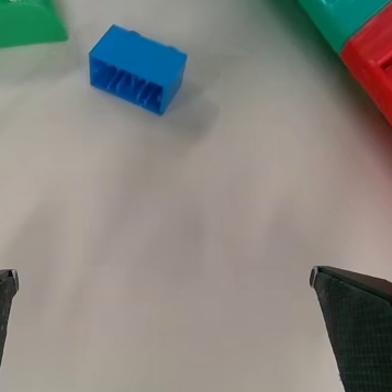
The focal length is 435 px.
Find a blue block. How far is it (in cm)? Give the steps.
Position in the image: (137, 69)
Endpoints: (91, 49), (179, 87)
Apparent size = √((179 − 91)² + (87 − 49)²) = 96 px
True size ≈ 3.8 cm
Distance from the camera = focal length × true size ÷ apparent size = 435 × 3.8 ÷ 96 = 17.2 cm
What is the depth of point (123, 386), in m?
0.13
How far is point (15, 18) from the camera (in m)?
0.17
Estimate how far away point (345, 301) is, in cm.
8.9
